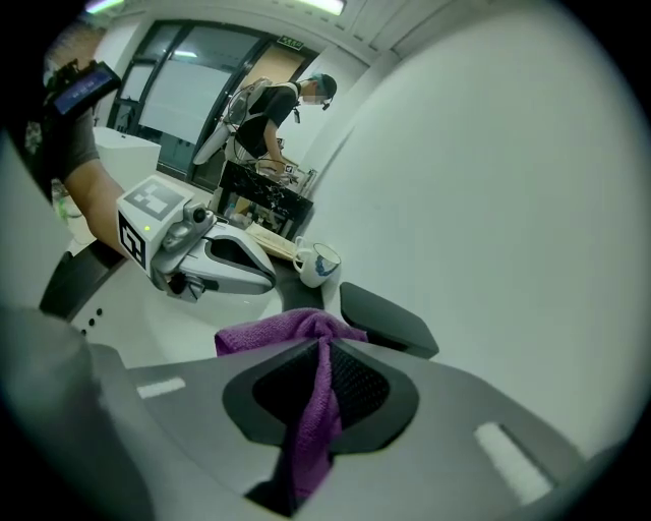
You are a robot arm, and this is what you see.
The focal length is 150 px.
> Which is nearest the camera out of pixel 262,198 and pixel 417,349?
Pixel 417,349
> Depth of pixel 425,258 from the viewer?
18.4 cm
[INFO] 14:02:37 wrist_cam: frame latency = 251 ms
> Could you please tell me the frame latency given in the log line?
251 ms
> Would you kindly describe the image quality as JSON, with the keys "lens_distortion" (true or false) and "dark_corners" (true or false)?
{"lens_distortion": true, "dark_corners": true}
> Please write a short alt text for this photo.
A wide-angle view from a gripper holding a cloth, with another gripper device and a person working in the background.
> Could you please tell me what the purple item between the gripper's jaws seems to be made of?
Soft fabric, like towelling
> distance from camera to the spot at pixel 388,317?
10.1 cm
